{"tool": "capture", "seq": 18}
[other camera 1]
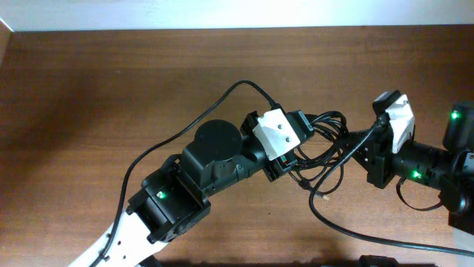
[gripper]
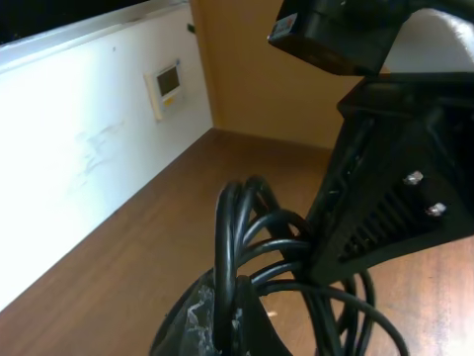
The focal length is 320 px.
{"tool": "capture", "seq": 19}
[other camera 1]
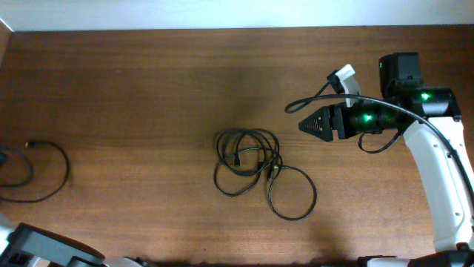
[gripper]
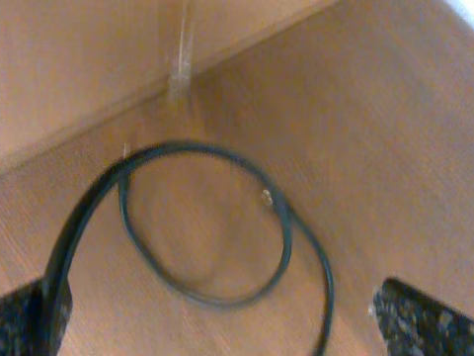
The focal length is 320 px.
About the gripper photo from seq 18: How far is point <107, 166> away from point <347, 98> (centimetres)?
64.9 cm
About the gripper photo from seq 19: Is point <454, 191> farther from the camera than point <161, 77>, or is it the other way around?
point <454, 191>
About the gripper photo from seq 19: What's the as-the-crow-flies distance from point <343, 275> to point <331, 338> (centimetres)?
5.6 cm
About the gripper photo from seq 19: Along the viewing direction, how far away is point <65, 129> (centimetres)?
27.3 cm
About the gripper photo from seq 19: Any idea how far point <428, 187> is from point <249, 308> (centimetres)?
23.9 cm
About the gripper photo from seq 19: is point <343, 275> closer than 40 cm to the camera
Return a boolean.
true
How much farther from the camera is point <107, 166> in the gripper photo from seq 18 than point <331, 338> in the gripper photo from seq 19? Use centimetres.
43.6 cm
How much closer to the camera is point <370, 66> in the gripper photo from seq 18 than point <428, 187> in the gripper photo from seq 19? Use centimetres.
22.1 cm
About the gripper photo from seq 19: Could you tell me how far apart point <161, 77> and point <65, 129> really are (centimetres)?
9.8 cm
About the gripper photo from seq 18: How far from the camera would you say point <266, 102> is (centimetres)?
91.1 cm
